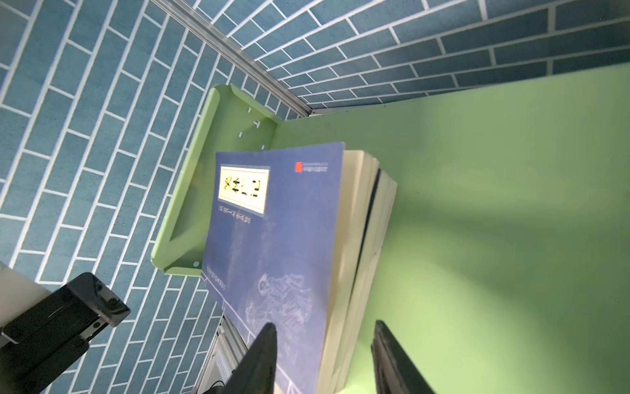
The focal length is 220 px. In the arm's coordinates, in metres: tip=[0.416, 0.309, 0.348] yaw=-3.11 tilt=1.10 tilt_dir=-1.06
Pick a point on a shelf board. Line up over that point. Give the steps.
Shelf board: at (493, 205)
Spot straight below the gripper: (384, 328)
Gap right in the image ≈ 0.071 m
Gap up in the image ≈ 0.055 m
Image right, in the arm's axes = (cos(yaw), sin(yaw)) = (cos(-3.11), sin(-3.11)) = (-1.000, -0.032)
Image up, in the arm's axes = (-sin(yaw), cos(yaw)) = (0.032, -1.000)
Move = gap right * image right + gap up * image up = 0.071 * (-1.000, -0.032) + 0.055 * (0.032, -1.000) = (-0.069, -0.057) m
Goal = tip + move = (0.416, 0.309) + (-0.069, -0.057) = (0.347, 0.252) m
Distance to move = sqrt((-0.069)^2 + (-0.057)^2) = 0.089 m
Lined up already (within 0.02 m)? 0.089 >= 0.02, so no
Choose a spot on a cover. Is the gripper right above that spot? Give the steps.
Cover: at (273, 238)
Spot straight below the gripper: (384, 328)
Gap right in the image ≈ -0.049 m
Gap up in the image ≈ 0.052 m
Image right, in the arm's axes = (cos(yaw), sin(yaw)) = (cos(-3.11), sin(-3.11)) = (-1.000, -0.032)
Image up, in the arm's axes = (-sin(yaw), cos(yaw)) = (0.032, -1.000)
Move = gap right * image right + gap up * image up = -0.049 * (-1.000, -0.032) + 0.052 * (0.032, -1.000) = (0.051, -0.050) m
Goal = tip + move = (0.416, 0.309) + (0.051, -0.050) = (0.467, 0.259) m
Distance to move = sqrt(0.051^2 + (-0.050)^2) = 0.071 m
Lined up (within 0.02 m)? 0.071 >= 0.02, so no
